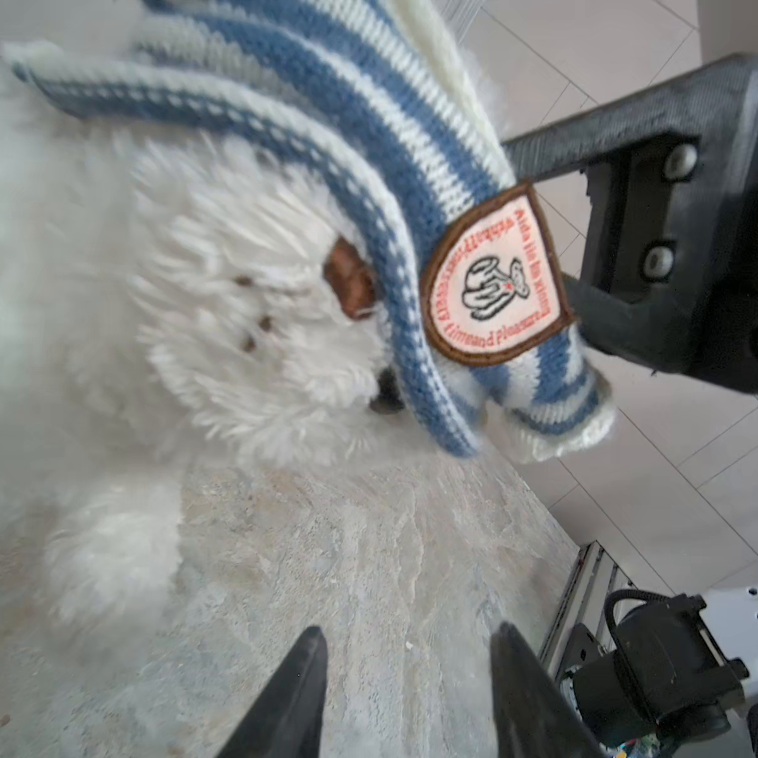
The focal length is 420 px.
Q1. Give the distance from the end effector fingertips to the point at 335,118. A rough figure will do.
A1. 0.10 metres

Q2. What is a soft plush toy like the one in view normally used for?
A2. It is normally used for cuddling, play or decoration.

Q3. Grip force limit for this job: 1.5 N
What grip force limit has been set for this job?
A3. 1.5 N

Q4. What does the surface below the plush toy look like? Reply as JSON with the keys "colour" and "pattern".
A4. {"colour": "grey and beige", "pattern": "mottled, stone-like"}

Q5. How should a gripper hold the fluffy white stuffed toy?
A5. Gently, with a light squeeze

